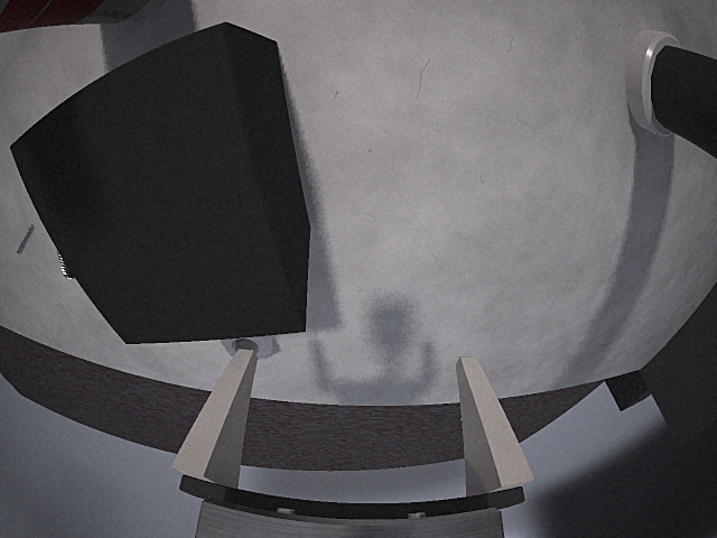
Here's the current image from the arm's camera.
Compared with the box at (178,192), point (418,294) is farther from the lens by 16.0 cm.
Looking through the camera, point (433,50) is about 12.4 cm away.
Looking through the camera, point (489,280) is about 23.6 cm away.
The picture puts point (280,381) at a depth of 30.6 cm.
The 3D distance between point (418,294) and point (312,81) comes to 17.4 cm.
